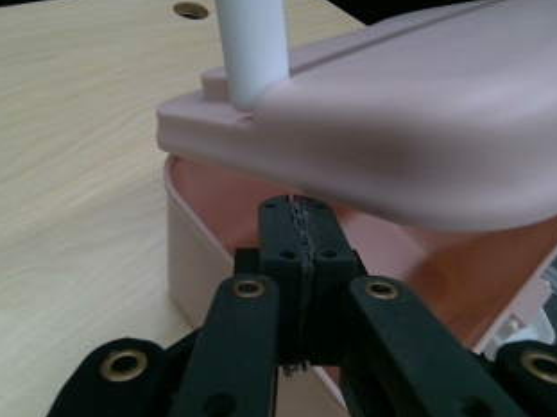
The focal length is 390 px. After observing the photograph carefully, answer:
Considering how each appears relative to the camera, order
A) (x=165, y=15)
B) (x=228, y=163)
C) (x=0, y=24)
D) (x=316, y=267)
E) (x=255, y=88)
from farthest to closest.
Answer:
(x=165, y=15) > (x=0, y=24) > (x=228, y=163) > (x=255, y=88) > (x=316, y=267)

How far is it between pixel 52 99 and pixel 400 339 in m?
0.41

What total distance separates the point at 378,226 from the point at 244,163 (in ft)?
0.80

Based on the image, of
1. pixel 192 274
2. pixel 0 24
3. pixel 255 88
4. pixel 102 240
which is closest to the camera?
pixel 255 88

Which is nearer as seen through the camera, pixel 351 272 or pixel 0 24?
pixel 351 272

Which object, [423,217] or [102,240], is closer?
[423,217]

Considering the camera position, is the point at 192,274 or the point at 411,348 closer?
the point at 411,348

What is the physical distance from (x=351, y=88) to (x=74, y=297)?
0.24m

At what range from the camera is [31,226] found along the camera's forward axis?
28.1cm

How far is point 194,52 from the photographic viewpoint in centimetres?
47.5

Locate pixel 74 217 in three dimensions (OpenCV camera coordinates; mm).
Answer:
(-160, 7, 295)

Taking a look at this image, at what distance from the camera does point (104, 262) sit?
279mm

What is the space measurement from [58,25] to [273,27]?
0.47 metres

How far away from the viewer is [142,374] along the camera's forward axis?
0.06 m

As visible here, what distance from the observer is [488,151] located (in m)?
0.10

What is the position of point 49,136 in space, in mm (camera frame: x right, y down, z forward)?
(-206, -65, 338)

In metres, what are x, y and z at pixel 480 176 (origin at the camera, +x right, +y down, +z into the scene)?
(0.051, -0.008, 0.102)

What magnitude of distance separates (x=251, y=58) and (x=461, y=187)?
0.06 meters

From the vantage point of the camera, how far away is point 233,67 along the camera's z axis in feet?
0.35

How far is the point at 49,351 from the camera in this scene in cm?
23.3

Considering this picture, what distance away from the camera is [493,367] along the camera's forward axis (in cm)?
6.2

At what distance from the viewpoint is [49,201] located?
0.30 metres

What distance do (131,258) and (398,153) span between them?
247 mm
